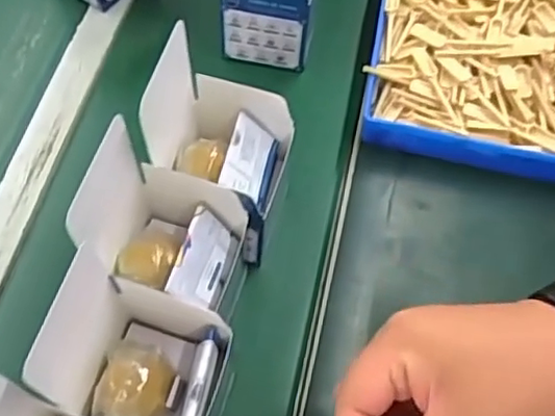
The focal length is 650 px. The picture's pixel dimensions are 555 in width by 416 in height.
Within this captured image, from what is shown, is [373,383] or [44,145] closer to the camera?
[373,383]

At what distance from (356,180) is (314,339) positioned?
0.482 feet

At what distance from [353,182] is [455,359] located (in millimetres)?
281

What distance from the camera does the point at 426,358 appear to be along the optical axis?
30.4 cm

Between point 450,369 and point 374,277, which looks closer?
point 450,369

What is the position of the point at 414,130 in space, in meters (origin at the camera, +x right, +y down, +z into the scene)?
(0.115, -0.066, 0.552)

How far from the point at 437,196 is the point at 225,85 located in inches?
8.64

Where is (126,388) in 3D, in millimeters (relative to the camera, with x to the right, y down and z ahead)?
(-93, 111, 394)

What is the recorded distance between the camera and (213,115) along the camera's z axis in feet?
1.654

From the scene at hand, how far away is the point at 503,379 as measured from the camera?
0.299 metres

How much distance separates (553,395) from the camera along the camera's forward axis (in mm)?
296

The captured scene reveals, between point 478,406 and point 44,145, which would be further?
point 44,145

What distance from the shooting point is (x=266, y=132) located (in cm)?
50.3

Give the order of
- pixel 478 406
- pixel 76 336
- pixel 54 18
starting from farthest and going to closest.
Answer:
pixel 54 18 → pixel 76 336 → pixel 478 406

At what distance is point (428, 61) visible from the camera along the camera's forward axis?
0.583 m

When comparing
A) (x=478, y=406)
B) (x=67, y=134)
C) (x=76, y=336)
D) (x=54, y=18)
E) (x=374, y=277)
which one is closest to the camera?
(x=478, y=406)

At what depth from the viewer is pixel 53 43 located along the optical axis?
63.5cm

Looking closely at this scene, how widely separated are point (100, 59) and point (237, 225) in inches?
10.92

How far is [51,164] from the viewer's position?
0.568 m

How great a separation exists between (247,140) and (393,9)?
0.223 metres

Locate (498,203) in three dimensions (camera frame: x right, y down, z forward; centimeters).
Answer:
(18.8, -0.4, 56.5)

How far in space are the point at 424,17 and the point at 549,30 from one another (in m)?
0.110

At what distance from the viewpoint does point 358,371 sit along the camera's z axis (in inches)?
12.23
